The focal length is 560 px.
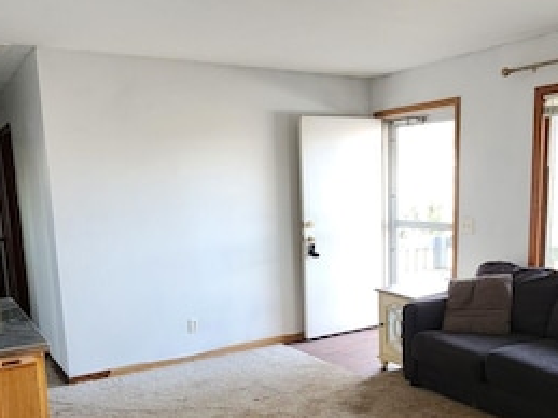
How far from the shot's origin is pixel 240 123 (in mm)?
4689

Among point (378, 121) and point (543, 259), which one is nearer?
point (543, 259)

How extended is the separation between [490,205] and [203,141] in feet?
7.35

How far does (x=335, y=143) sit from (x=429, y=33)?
1416 mm

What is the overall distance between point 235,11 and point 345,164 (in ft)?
7.06

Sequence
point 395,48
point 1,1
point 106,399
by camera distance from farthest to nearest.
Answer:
1. point 395,48
2. point 106,399
3. point 1,1

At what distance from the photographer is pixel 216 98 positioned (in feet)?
15.0

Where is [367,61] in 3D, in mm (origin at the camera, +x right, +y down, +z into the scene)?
(708, -1133, 4709)

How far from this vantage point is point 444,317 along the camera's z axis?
372 cm

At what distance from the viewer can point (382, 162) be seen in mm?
5398

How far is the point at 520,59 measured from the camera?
4.07 m

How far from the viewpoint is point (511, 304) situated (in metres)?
3.62

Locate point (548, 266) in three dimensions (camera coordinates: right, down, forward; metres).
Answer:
(1.90, 0.43, 3.95)

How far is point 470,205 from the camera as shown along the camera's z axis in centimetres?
444

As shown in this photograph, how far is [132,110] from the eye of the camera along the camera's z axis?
4200 millimetres

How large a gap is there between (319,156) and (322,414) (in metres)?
2.37

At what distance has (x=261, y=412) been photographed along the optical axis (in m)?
3.34

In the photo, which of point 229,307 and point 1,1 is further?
point 229,307

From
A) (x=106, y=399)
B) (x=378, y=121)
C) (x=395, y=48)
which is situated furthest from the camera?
(x=378, y=121)

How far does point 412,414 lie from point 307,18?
7.88ft

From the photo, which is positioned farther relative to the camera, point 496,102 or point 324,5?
point 496,102

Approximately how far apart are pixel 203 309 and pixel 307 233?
1.12m

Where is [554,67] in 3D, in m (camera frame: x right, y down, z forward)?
(1.81, -0.89, 3.85)
